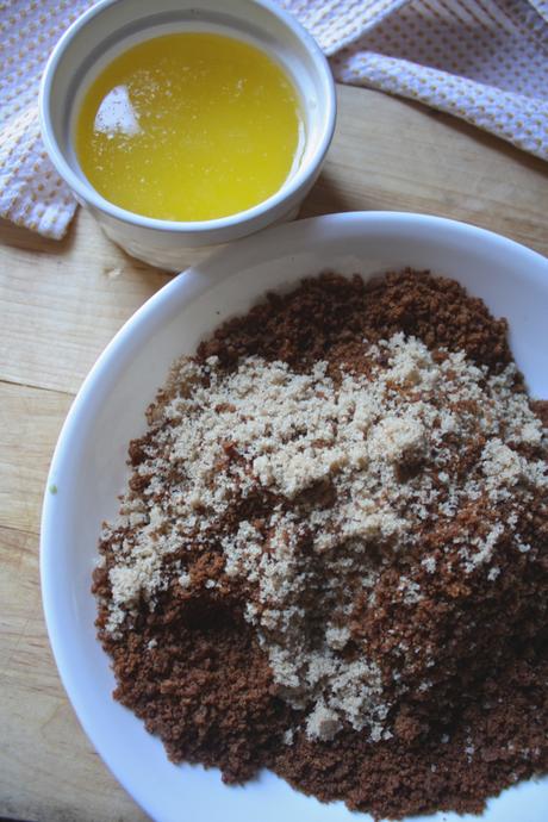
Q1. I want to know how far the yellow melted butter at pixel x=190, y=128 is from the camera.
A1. 0.355 meters

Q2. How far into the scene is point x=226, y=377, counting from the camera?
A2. 0.357 meters

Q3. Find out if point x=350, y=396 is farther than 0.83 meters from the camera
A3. no

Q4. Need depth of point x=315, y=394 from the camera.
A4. 0.351 meters

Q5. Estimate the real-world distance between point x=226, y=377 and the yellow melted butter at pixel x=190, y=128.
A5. 0.079 meters

